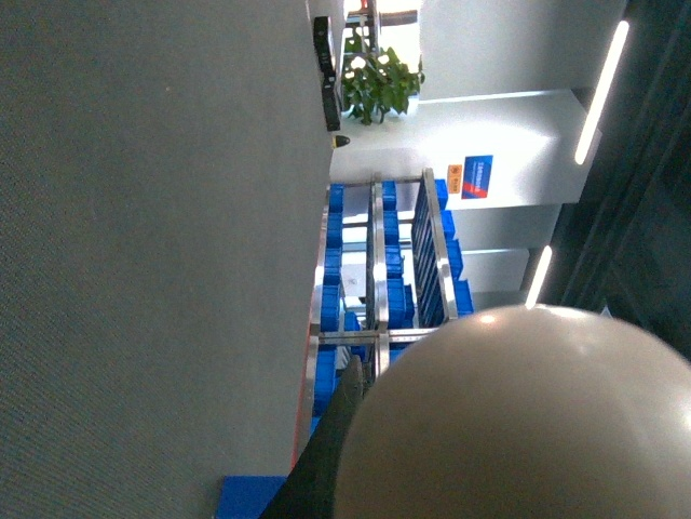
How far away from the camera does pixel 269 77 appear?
712 millimetres

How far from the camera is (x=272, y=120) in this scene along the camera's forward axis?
0.719m

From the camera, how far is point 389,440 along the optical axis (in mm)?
76

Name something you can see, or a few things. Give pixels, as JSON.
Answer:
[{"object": "tray", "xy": [248, 495]}]

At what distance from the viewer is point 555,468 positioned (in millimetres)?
64

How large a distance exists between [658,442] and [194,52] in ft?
1.561

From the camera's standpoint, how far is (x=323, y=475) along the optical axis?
0.264 feet

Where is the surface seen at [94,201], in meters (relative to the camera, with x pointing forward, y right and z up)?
(0.261, -0.160, 0.040)

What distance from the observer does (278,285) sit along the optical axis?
0.690 meters

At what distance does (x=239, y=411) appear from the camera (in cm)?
48.7

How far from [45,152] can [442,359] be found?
24.2 cm

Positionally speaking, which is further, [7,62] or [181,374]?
[181,374]

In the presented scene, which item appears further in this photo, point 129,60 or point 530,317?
point 129,60

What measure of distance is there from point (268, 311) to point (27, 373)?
16.82 inches

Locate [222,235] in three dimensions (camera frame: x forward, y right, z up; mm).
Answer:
(470, -146, 35)

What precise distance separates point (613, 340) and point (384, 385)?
43 mm

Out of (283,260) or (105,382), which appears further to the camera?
(283,260)

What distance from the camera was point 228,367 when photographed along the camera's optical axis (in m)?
0.461
